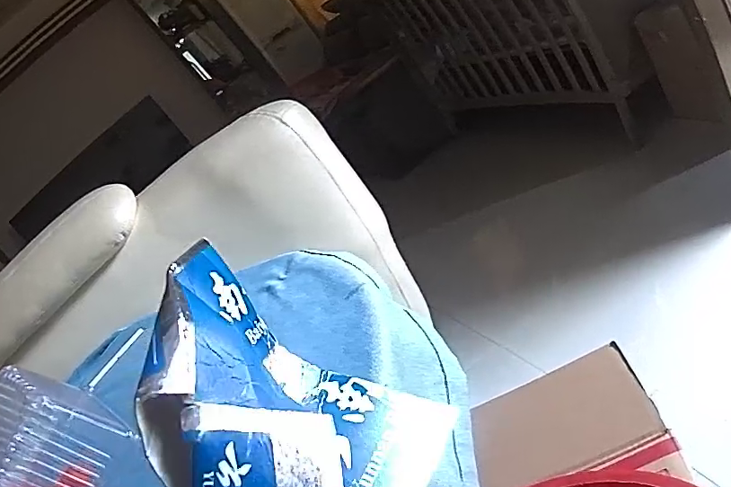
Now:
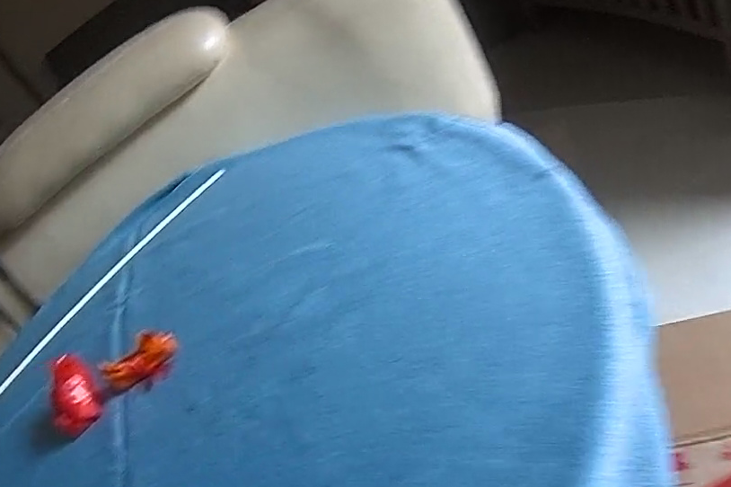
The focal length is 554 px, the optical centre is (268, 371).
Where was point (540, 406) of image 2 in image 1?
hidden
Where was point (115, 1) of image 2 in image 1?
[70, 162]
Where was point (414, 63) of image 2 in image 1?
[300, 204]
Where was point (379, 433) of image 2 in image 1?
out of view
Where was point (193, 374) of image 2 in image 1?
out of view
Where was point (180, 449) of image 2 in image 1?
out of view
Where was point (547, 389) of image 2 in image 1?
hidden
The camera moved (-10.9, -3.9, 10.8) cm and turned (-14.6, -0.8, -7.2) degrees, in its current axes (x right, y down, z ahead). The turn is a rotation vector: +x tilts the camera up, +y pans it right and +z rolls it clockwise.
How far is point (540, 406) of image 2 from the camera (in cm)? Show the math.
In image 1: hidden, so can't triangulate
Depth by eye: about 27.0 cm
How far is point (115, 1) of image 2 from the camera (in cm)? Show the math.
In image 1: (70, 162)
Lens distortion: too large to triangulate
Depth by eye: about 374.5 cm
